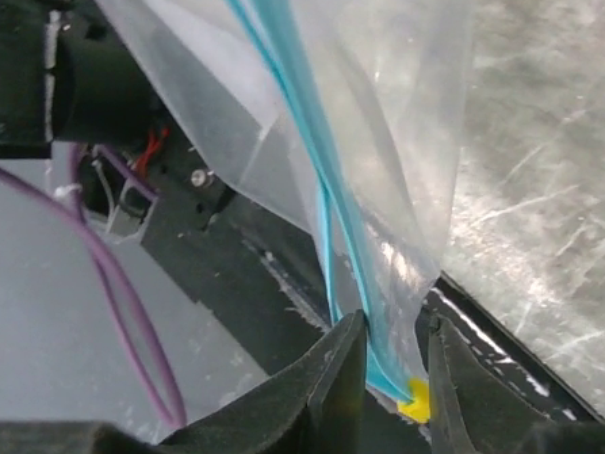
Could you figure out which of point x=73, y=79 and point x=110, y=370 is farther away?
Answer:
point x=110, y=370
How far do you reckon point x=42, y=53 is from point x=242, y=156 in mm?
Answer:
111
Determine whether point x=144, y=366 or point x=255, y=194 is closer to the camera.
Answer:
point x=255, y=194
